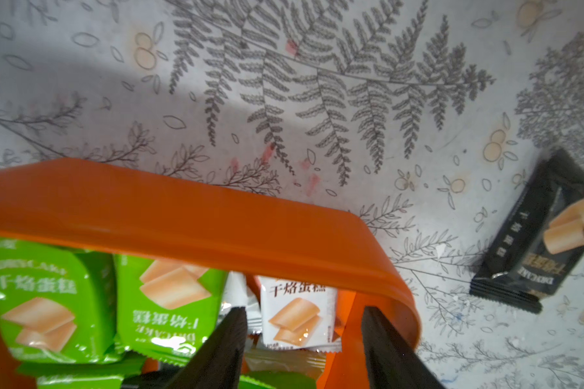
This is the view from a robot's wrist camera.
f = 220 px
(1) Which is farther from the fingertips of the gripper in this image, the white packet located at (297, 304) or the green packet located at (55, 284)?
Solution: The green packet
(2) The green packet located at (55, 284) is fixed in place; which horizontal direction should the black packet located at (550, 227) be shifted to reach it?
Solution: Left
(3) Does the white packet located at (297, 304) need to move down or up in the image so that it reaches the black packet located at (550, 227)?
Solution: Up
